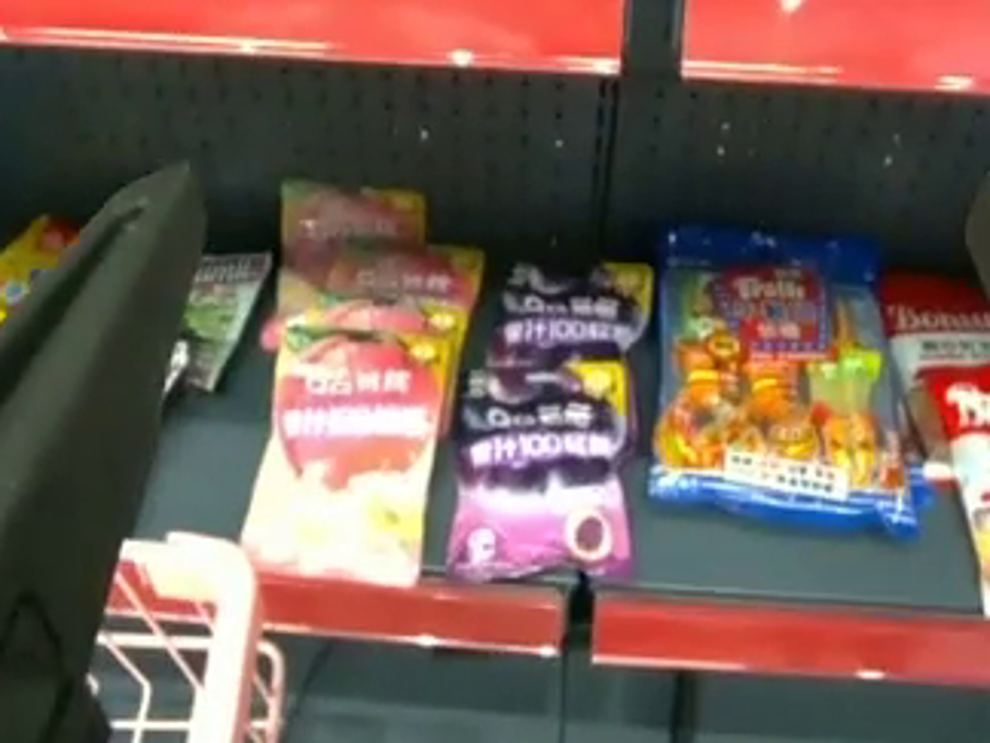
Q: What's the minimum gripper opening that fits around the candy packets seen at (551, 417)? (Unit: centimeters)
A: 11.3 cm.
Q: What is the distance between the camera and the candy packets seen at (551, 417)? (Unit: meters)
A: 0.656 m.
